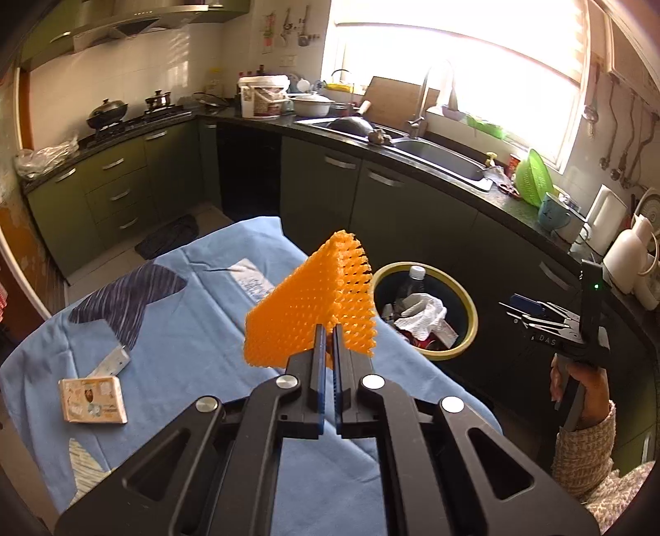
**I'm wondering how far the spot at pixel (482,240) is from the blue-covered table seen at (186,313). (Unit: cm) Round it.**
74

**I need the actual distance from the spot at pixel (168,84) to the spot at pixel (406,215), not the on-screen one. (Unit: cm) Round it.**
211

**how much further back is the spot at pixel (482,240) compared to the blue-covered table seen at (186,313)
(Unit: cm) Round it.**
32

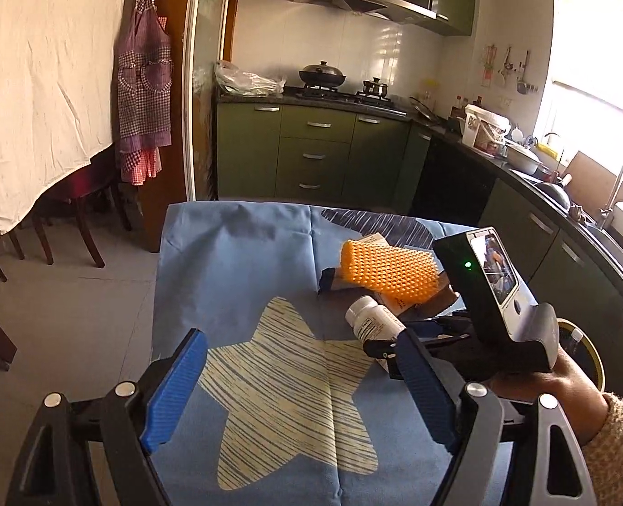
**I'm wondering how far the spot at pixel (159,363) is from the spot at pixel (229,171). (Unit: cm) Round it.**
185

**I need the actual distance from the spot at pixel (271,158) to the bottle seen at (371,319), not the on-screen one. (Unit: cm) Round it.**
165

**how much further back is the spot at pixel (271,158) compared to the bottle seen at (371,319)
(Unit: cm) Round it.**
146

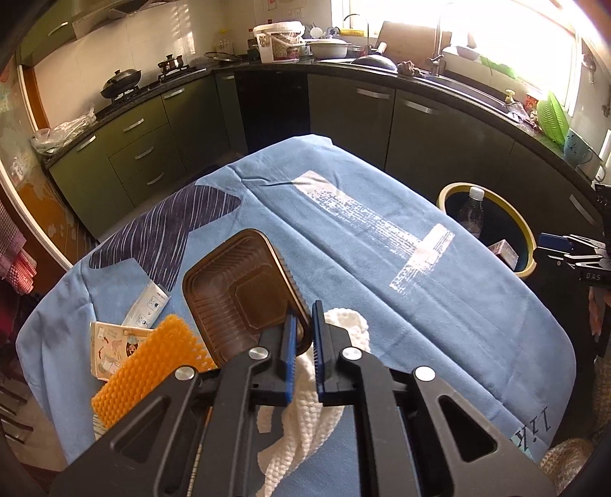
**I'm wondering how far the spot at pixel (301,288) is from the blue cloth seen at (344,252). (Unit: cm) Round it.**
6

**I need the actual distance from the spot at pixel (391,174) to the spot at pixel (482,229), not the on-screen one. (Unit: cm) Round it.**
49

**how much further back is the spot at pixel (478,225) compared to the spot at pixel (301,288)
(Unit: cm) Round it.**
17

